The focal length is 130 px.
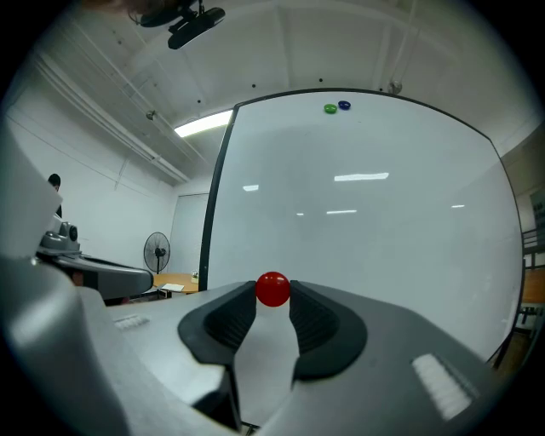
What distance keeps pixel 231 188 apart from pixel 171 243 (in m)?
3.005

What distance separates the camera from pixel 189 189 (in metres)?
2.481

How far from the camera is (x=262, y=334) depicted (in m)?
0.154

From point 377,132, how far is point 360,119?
0.153 feet

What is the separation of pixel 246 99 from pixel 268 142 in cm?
235.3

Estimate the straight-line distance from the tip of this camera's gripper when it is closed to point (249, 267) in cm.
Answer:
8.8

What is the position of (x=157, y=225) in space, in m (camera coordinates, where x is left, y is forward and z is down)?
(2.384, 2.128, 0.189)

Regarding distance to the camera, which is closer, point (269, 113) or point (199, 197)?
point (269, 113)

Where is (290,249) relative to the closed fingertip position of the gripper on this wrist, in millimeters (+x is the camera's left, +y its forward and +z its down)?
(-33, 72, -6)

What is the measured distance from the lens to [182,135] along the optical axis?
1.468m

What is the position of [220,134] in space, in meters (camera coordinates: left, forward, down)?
(0.947, 2.039, -1.488)

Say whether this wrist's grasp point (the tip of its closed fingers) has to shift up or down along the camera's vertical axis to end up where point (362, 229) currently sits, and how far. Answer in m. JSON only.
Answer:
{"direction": "up", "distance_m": 0.034}

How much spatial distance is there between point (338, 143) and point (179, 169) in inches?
129.03

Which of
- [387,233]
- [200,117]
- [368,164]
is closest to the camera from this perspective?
[387,233]

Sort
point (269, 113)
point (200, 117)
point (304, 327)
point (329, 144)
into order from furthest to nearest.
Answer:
point (200, 117), point (269, 113), point (329, 144), point (304, 327)

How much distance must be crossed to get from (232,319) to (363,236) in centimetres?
18.2

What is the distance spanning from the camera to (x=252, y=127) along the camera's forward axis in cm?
26.1

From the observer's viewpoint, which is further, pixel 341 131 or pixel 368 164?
pixel 341 131

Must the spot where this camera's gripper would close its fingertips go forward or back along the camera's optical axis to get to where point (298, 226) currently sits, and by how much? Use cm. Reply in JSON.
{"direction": "forward", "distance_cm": 7.7}

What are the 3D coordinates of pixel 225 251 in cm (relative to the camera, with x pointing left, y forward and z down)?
(7.8, 20.1, 5.9)

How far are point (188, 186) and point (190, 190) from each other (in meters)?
0.123

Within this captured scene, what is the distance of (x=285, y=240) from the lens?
0.601 feet

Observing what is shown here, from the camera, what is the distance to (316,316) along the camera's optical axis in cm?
6.1

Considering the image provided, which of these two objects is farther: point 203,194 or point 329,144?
point 203,194

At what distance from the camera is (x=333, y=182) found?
0.187m

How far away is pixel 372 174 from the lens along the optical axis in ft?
0.569

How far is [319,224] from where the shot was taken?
0.581ft
